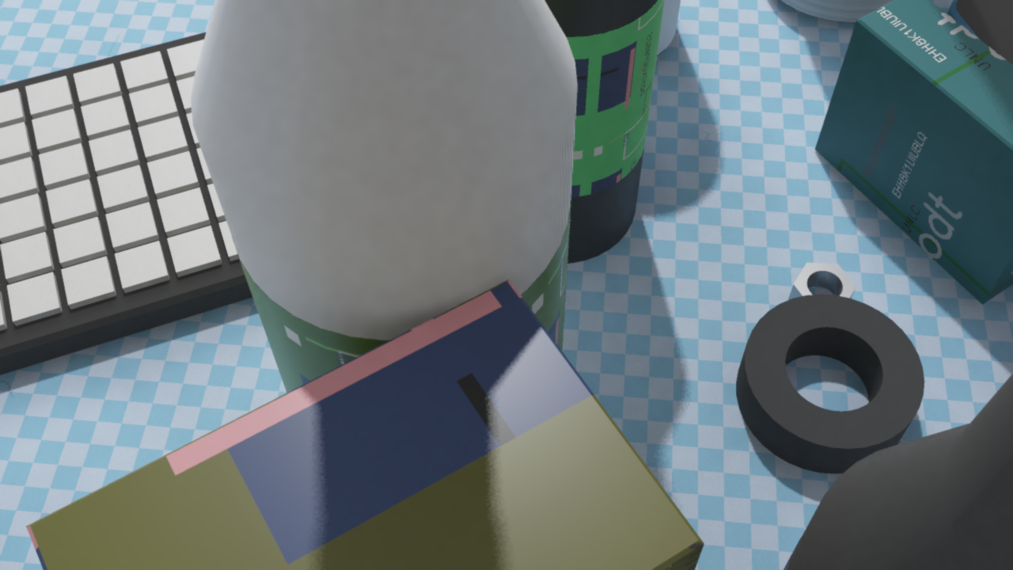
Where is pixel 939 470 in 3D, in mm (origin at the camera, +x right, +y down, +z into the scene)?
(72, 31, 190)

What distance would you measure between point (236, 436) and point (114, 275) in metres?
0.22

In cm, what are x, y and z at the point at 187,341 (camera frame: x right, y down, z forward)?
(-11.4, 2.0, 41.1)

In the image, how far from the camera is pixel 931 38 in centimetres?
39.4

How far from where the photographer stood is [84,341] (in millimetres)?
404

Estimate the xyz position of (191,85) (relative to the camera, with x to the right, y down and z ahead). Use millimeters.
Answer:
(-125, -79, 458)

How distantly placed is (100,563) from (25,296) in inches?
9.08

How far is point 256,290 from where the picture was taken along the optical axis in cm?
24.7

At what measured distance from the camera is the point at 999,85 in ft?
1.25

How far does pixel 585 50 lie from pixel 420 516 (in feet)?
0.58

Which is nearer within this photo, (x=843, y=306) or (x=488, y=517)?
(x=488, y=517)

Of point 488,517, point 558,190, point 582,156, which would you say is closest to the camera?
point 488,517

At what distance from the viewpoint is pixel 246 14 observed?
0.632 ft

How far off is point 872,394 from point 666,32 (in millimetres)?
173

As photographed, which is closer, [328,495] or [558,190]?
[328,495]

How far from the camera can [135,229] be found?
418 mm

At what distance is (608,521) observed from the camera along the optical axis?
20.2 centimetres

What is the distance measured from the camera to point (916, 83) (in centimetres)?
39.0

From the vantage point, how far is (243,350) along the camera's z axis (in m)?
0.41

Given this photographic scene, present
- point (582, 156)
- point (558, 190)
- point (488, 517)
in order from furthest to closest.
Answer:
point (582, 156) → point (558, 190) → point (488, 517)

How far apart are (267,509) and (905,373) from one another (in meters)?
0.25

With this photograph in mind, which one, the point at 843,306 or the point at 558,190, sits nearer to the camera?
the point at 558,190

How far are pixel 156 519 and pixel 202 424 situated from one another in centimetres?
19.5
